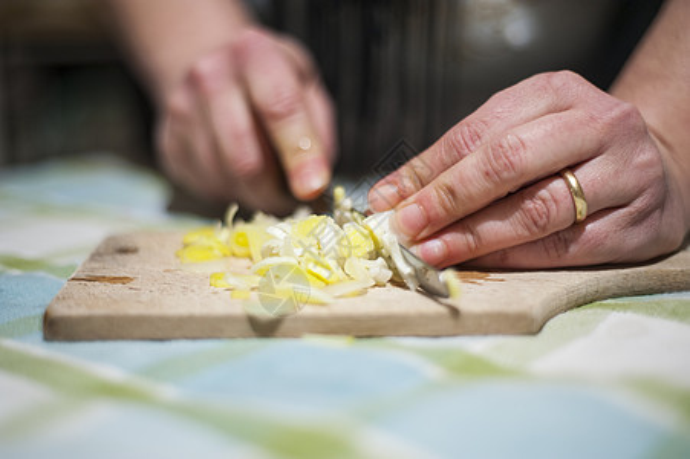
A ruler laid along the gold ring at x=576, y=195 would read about 0.019 m.
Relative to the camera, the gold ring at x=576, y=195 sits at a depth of 0.311 m.
